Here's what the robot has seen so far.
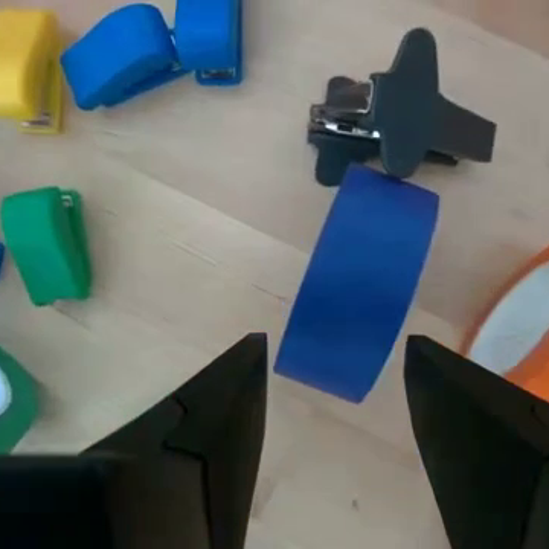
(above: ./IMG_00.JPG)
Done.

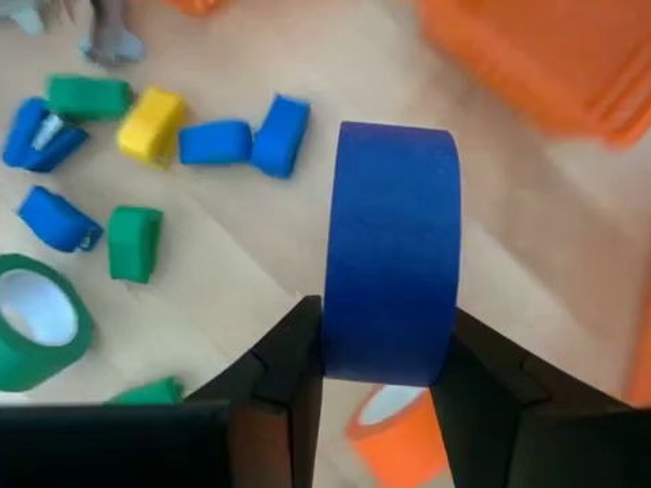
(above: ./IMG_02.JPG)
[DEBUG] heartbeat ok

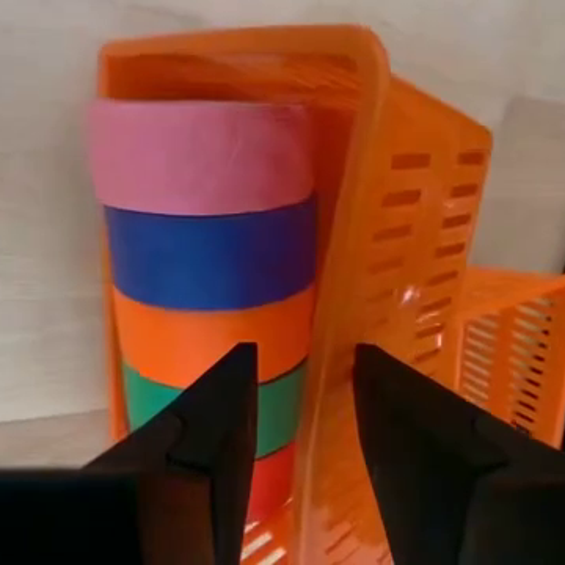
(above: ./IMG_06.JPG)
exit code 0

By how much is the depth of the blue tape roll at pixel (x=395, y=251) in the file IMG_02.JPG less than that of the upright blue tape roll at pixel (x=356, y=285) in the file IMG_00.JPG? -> 31 millimetres.
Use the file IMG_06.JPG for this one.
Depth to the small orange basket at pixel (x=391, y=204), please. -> Approx. 102 millimetres.
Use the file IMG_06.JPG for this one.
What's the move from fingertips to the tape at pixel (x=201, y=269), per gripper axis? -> Left 24 millimetres, up 19 millimetres, forward 11 millimetres.
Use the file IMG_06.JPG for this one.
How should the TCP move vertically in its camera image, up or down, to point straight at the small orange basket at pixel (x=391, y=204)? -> Up.
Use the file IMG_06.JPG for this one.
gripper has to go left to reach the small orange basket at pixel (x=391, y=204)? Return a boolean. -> False
